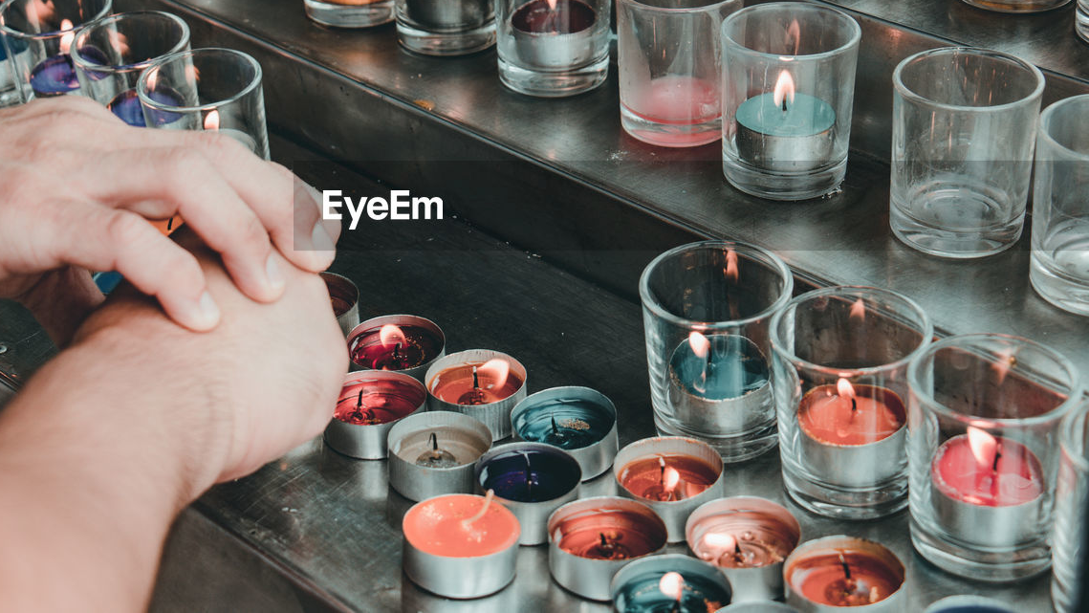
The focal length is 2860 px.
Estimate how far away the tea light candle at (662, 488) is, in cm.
103.7
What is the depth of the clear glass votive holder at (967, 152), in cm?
108.8
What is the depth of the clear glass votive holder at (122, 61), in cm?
122.5
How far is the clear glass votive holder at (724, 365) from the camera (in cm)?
105.3
